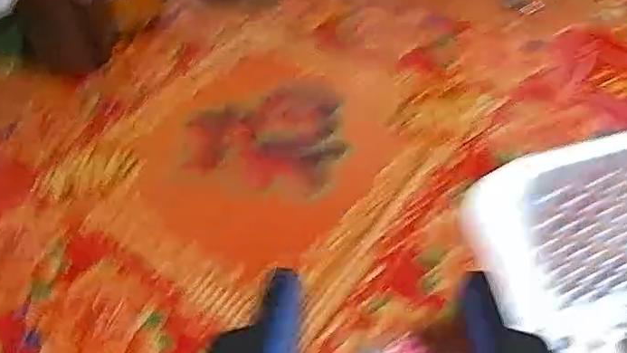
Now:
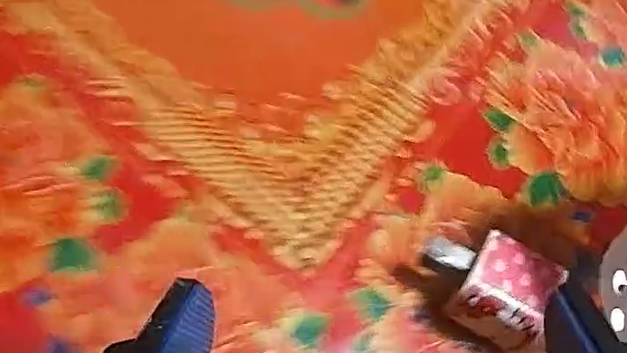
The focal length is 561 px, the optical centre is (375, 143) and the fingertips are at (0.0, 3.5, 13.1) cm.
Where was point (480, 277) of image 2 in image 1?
out of view
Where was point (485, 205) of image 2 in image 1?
[419, 319]
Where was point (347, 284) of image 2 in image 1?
out of view
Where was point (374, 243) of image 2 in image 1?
out of view
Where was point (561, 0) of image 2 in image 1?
[492, 149]
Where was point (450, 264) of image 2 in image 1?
out of view
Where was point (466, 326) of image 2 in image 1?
out of view
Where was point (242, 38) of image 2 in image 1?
[245, 223]
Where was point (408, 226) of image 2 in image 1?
[361, 340]
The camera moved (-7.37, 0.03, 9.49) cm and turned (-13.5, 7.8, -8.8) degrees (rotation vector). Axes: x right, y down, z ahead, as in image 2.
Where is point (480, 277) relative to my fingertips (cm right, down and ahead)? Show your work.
Match in image 1: out of view, so can't triangulate
Depth by eye ≈ 16.8 cm
Right of the camera ≈ 3.3 cm
Down from the camera ≈ 4.2 cm
Offset = (right, down, depth) − fingertips = (3.3, 4.2, 16.8) − (0.0, 3.5, 13.1) = (3.3, 0.7, 3.7) cm
Between the fingers? no
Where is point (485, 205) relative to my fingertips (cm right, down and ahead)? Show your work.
Match in image 1: (419, 319)
Lens distortion: small
Without the rotation = (419, 319) rotated by (13.5, -7.8, 8.8) degrees = (326, 181)
Disparity in x = 326 − 485 = -159 px
Pixels from centre = 326 − 375 = -49 px
Depth = (focal length × move right − pixels from centre × move ahead) / disparity = (561 × (-7.37) − (-49) × 9.49) / (-159) = (-4134.57 − (-465.01)) / (-159) = -3669.56 / (-159) = 23.1 cm
Right of the camera = (x − centre x) × depth / focal length = (485 − 375) × 23.1 / 561 = 4.5 cm
Down from the camera = (y − centre y) × depth / focal length = (205 − 143) × 23.1 / 561 = 2.6 cm
Offset = (right, down, depth) − fingertips = (4.5, 2.6, 23.1) − (0.0, 3.5, 13.1) = (4.5, -0.9, 10.0) cm
Between the fingers? no
